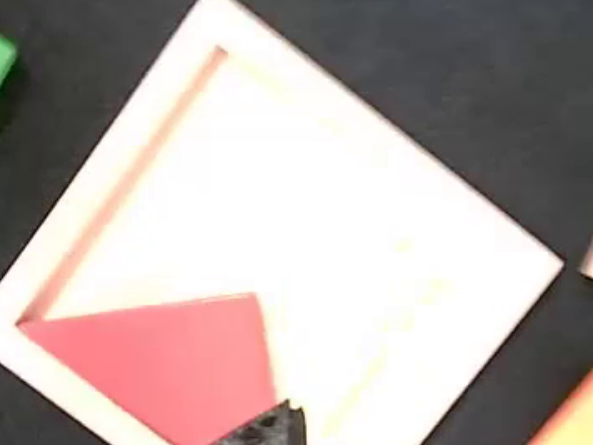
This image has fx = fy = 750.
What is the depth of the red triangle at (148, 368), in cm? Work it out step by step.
Physical size ≈ 3.8 cm
Edge pixels: (141, 307), (156, 433)
Size in the image = √((156 - 141)² + (433 - 307)²) = 127 px
Depth = focal length × physical size / size in the image = 750 × 3.8 / 127 = 22.4 cm
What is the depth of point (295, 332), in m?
0.223
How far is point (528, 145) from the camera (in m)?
0.220
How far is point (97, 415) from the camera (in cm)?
22.4
